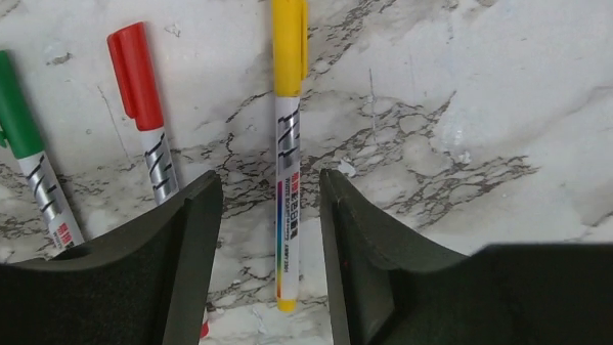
Q1. Which direction would be a mistaken instruction for sliding from the red-capped pen at [141, 88] over to the green-capped pen at [4, 119] in this image, left or right?
A1. right

Q2. To avoid crossing, the arm entering from the image's left edge should take which object, the yellow-capped pen at [288, 134] or the red-capped pen at [141, 88]?
A2. the red-capped pen

Q3. If a push sent the yellow-capped pen at [288, 134] sliding toward the green-capped pen at [4, 119], which direction would it head from the camera's viewpoint, left or right?
A3. left

